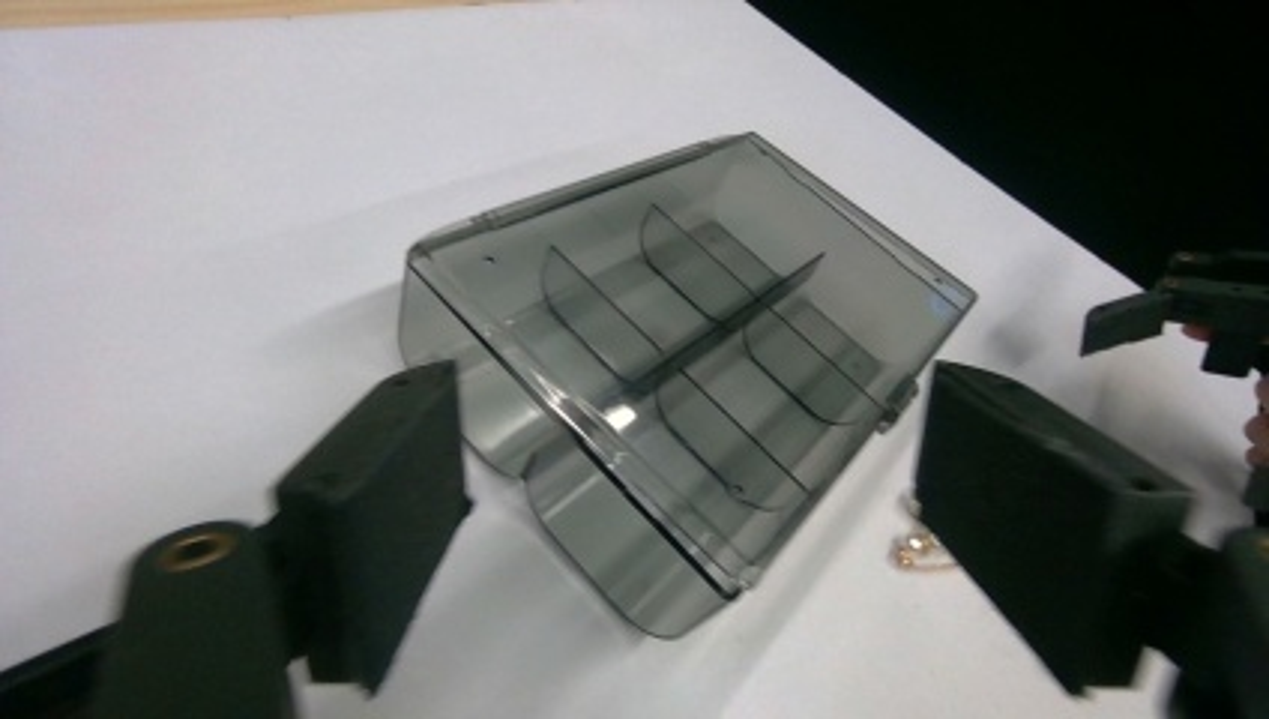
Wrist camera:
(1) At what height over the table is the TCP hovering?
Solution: About 9.5 cm.
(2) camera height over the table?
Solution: About 17.8 cm.
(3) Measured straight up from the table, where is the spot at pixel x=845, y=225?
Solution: About 4.3 cm.
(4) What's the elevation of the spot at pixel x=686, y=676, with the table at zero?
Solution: About 0.0 cm.
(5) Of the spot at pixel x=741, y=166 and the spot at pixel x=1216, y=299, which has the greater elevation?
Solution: The spot at pixel x=1216, y=299.
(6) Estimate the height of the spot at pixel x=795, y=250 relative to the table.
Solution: About 1.8 cm.
